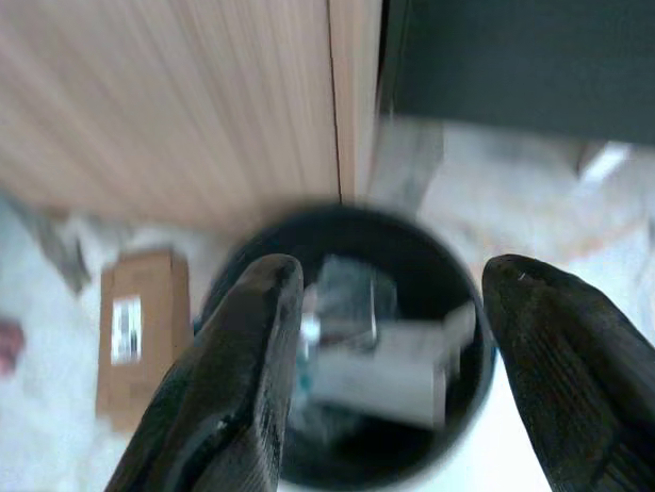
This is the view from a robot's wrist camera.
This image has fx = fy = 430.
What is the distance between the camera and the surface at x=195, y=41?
0.287 meters

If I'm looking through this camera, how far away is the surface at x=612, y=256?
0.718 meters

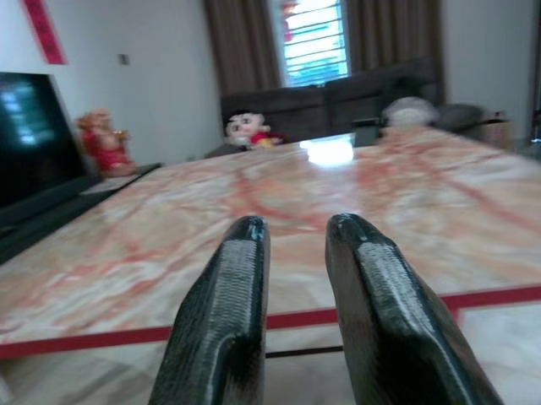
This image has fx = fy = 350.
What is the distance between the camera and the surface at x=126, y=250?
0.510 meters

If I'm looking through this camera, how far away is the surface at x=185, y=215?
0.612 meters

